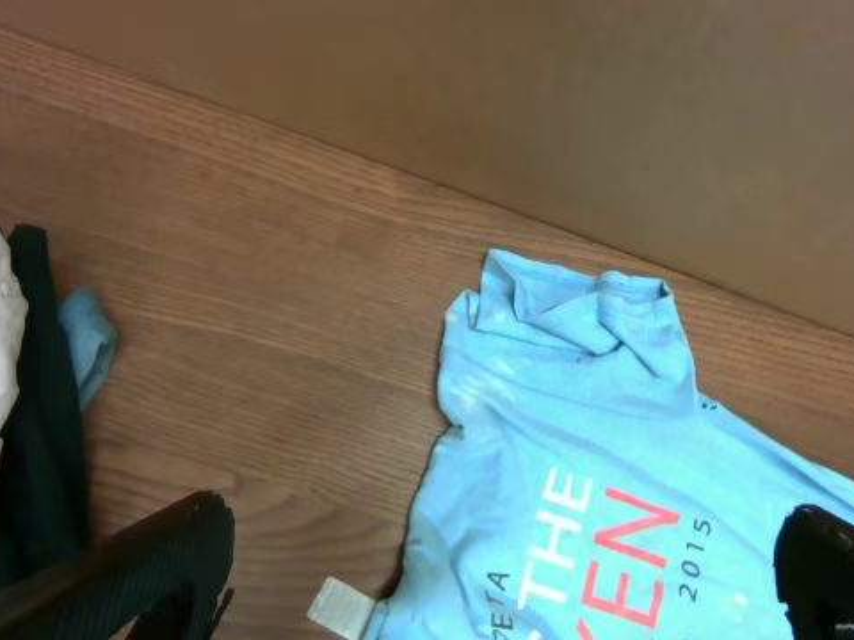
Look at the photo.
> For the blue cloth seen at (89,331) to reach the small white tag seen at (338,610), which vertical direction in the image does it need to move?
A. down B. up
A.
> which way from the gripper is the small white tag seen at (338,610) in the image, left or right?
A. right B. left
B.
> What is the camera-frame offset (left/right, up/down, forward/back) of the blue cloth seen at (89,331) relative to the T-shirt seen at (607,498)?
A. 31.7 centimeters left, then 12.3 centimeters up, then 8.5 centimeters back B. 31.7 centimeters right, then 12.3 centimeters up, then 8.5 centimeters back C. 31.7 centimeters right, then 12.3 centimeters down, then 8.5 centimeters back D. 31.7 centimeters left, then 12.3 centimeters down, then 8.5 centimeters back
A.
> Would the fingertips overshoot the small white tag seen at (338,610) if the gripper advanced 7 centimeters?
A. Yes B. No
B.
